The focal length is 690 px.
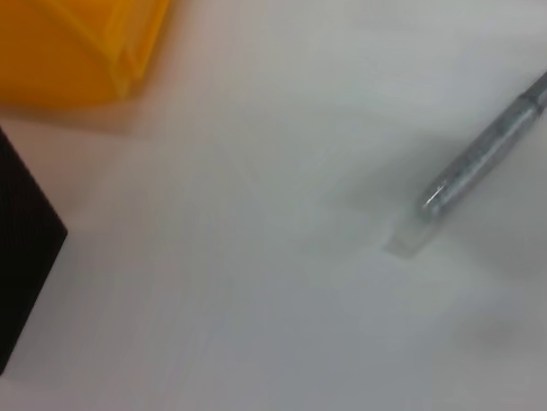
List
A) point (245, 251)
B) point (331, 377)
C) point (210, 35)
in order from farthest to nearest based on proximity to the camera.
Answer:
1. point (210, 35)
2. point (245, 251)
3. point (331, 377)

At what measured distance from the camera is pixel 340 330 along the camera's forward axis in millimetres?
288

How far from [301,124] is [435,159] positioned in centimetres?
6.8

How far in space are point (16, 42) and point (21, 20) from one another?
0.018 metres

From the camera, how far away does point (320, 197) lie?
0.323m

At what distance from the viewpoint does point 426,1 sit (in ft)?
1.265

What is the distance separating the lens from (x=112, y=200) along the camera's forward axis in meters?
0.327

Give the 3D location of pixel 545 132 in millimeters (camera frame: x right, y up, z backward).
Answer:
(132, 36, -336)

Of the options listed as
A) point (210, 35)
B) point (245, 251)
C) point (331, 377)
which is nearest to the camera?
point (331, 377)

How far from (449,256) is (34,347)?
0.182m

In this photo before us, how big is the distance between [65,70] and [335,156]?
13.1 cm

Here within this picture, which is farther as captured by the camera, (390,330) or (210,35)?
(210,35)

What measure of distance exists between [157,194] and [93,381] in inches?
3.58

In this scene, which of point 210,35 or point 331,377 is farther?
point 210,35

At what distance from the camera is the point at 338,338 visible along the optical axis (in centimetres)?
28.6

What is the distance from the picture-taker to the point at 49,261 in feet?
1.002

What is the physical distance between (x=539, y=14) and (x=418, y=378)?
21.9 cm

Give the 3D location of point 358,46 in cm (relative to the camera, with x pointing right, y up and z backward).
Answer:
(4.6, 8.6, -37.1)

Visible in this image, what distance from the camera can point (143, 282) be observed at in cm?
30.3

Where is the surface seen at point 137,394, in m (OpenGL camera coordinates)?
(-0.055, -0.076, -0.278)

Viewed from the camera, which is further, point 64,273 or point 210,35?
point 210,35

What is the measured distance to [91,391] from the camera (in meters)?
0.280

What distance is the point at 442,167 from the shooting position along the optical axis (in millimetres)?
328
